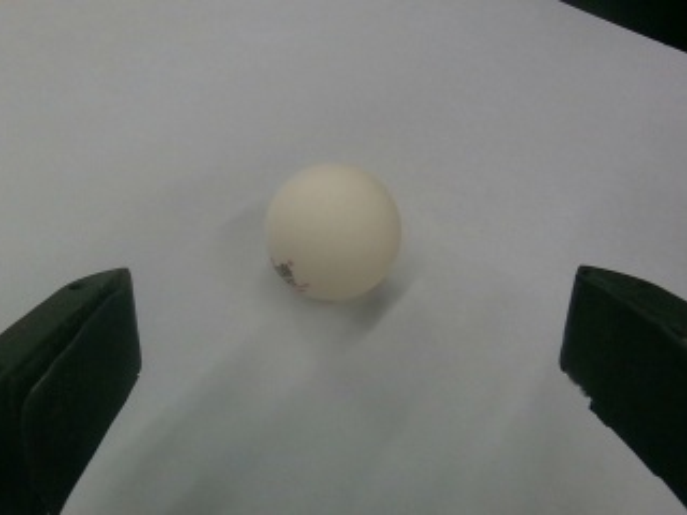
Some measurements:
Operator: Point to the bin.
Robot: Not in the image.
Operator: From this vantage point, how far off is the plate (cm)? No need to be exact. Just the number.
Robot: Plate not visible.
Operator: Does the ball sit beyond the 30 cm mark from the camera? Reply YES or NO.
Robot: NO.
